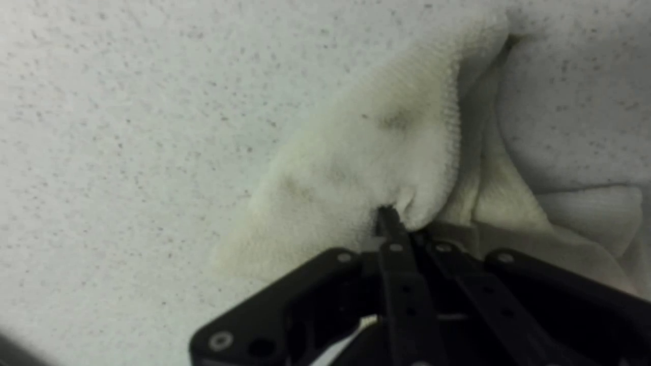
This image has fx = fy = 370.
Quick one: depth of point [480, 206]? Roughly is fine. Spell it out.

Six inches

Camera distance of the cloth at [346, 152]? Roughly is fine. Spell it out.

Six inches

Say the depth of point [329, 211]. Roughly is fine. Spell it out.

Six inches

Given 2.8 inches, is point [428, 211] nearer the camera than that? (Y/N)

N

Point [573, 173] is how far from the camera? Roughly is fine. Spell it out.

Six inches

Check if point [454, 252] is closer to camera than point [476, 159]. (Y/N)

Y

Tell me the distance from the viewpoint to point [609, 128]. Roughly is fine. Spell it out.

Six inches

